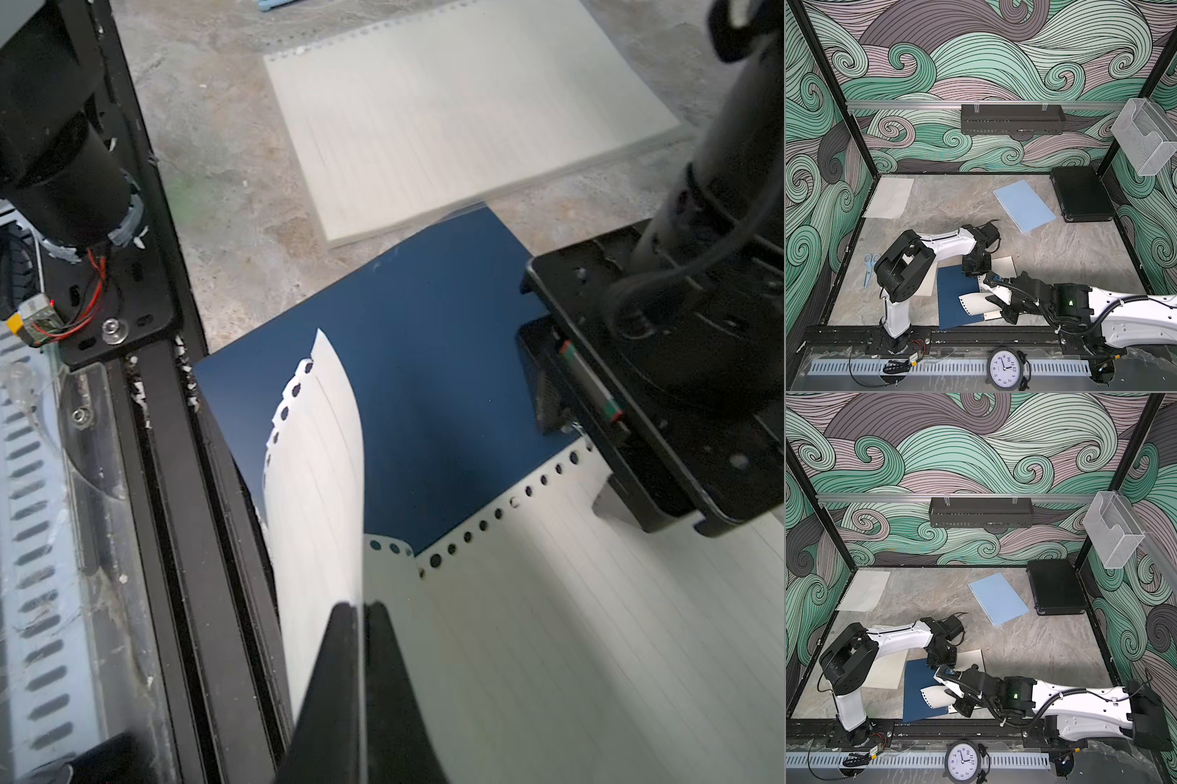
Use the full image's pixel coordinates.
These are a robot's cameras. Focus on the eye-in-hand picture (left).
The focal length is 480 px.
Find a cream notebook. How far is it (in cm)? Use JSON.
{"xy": [460, 99], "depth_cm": 36.3}
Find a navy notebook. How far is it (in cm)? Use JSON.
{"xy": [431, 319], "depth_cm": 28.7}
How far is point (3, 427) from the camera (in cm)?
27.9
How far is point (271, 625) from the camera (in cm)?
23.0
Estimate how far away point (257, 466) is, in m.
0.252
